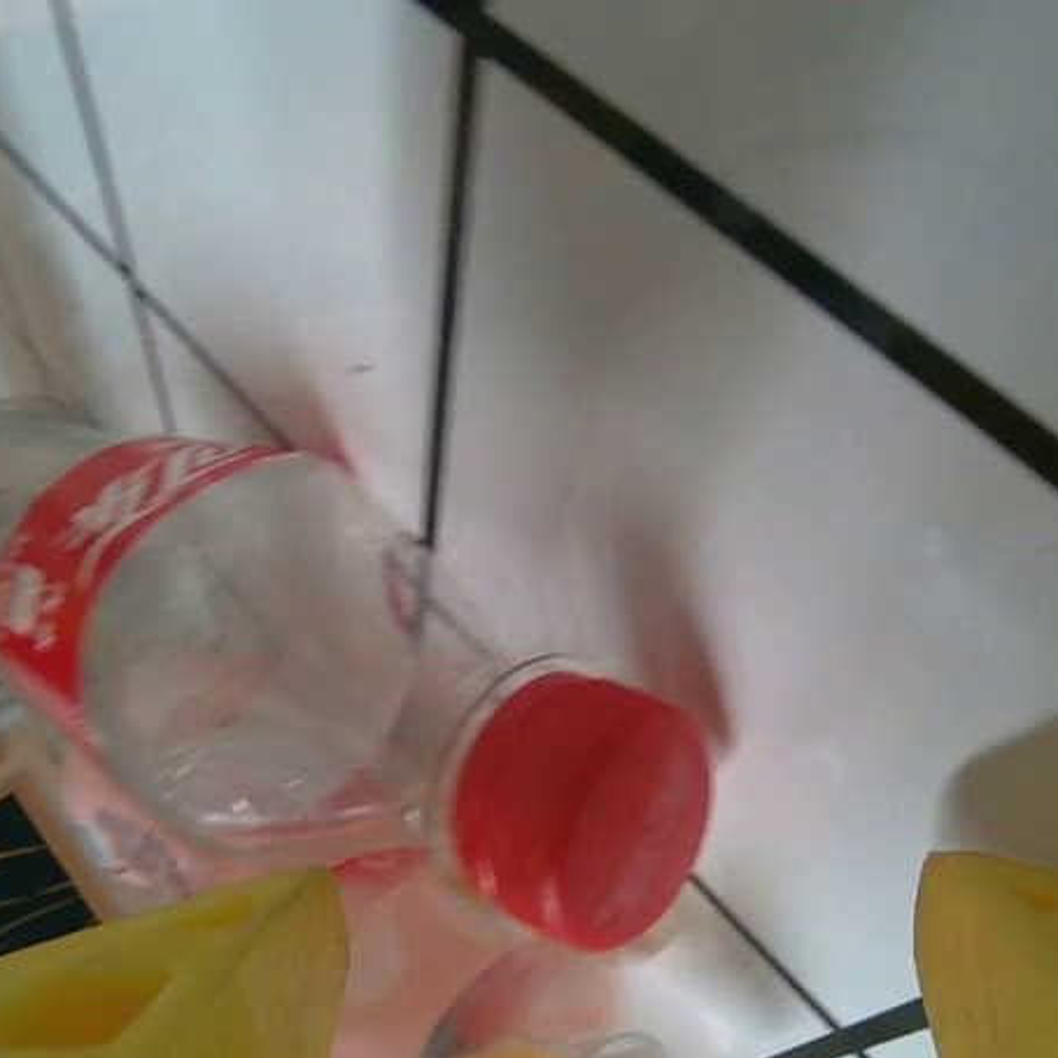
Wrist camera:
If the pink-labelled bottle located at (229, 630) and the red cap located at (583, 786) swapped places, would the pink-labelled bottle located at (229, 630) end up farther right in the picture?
Yes
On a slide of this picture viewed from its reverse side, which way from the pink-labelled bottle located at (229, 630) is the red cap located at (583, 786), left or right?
Left
